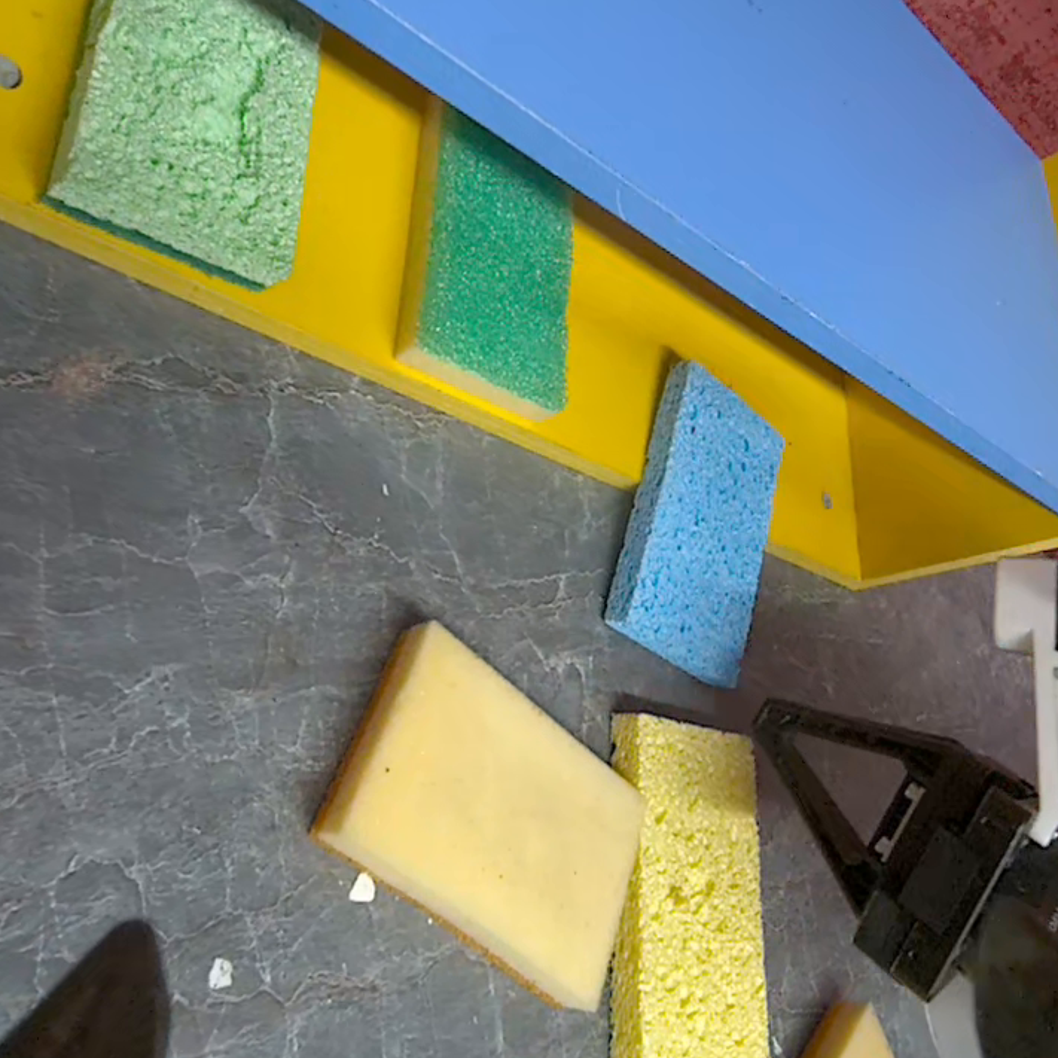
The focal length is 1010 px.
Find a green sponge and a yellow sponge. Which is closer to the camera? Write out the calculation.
Green sponge: pixel (191, 107), depth: about 30.9 cm
Yellow sponge: pixel (688, 963), depth: about 38.2 cm
Compare the depths: 30.9 < 38.2
Answer: green sponge
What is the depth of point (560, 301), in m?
0.408
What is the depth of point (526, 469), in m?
0.414
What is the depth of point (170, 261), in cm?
31.2
